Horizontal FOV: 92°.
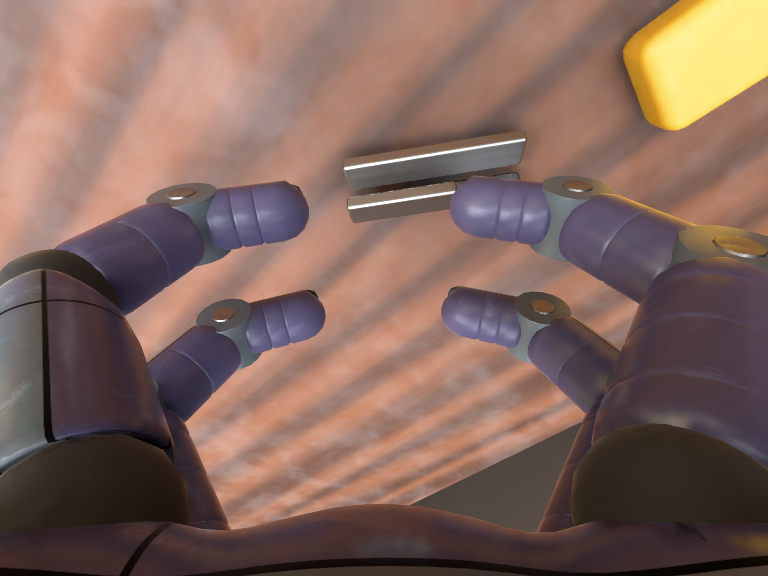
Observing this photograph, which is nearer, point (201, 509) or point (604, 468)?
point (604, 468)

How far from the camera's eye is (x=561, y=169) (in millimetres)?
221

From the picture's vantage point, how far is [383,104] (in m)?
0.200

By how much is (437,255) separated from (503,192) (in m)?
0.145

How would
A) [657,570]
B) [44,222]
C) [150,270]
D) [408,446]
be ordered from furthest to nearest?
[408,446]
[44,222]
[150,270]
[657,570]

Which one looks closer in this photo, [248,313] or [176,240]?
[176,240]

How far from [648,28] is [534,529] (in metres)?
1.782

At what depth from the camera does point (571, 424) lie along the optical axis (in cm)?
37.0

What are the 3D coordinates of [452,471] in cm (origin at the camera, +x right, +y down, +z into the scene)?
(7.8, 20.8, 42.1)

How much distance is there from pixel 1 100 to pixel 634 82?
328 millimetres

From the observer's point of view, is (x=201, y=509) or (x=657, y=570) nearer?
(x=657, y=570)

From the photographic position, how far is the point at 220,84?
0.193 m

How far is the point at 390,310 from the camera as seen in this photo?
283 mm

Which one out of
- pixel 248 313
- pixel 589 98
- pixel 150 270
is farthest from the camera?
pixel 589 98

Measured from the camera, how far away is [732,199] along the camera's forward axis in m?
0.233

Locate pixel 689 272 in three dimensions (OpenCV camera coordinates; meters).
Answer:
(0.058, -0.003, 0.071)

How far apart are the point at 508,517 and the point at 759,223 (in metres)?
1.726

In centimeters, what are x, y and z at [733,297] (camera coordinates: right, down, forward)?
(5.8, 0.2, 6.1)

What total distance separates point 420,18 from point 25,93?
0.208 meters

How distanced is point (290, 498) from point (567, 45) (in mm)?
508

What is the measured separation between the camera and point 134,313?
0.926ft

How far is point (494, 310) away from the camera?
0.134 m

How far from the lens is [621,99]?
0.199 metres
